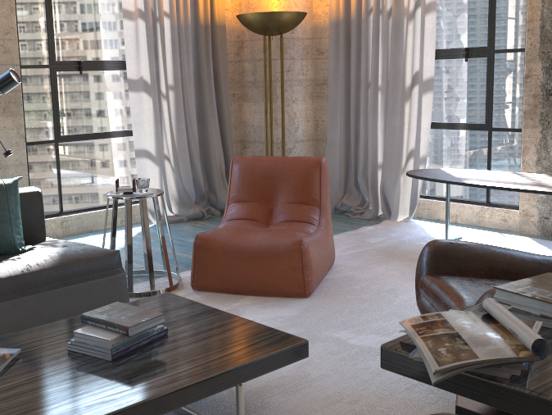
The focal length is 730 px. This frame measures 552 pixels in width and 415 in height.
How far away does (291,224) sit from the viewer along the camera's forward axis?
4639 mm

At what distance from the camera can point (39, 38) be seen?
582cm

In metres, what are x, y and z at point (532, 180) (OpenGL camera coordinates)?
(1.76, 0.19, -5.15)

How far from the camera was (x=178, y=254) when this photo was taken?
17.8 feet

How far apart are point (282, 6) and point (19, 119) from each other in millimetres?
2712

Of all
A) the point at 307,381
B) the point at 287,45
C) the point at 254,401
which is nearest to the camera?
the point at 254,401

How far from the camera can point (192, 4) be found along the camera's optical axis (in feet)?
21.9

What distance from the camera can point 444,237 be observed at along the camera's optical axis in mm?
5829

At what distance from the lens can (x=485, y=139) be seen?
6.17m

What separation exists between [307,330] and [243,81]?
405 cm

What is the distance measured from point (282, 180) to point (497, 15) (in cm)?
245

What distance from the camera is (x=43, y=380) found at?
2404mm

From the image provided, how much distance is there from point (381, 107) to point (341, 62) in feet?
1.99

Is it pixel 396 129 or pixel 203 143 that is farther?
pixel 203 143

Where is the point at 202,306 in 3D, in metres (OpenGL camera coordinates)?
(-0.32, -0.43, -3.17)

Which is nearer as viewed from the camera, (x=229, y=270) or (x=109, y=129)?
(x=229, y=270)

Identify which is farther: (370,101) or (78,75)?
(370,101)

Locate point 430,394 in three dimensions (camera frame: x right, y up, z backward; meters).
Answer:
(0.63, -0.76, -3.04)

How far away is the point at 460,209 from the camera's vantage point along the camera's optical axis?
6355 mm

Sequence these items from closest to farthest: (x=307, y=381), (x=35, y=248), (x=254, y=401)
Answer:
(x=254, y=401), (x=307, y=381), (x=35, y=248)

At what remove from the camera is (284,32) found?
628cm

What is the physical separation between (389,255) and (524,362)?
3.48m

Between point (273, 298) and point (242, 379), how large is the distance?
177 centimetres
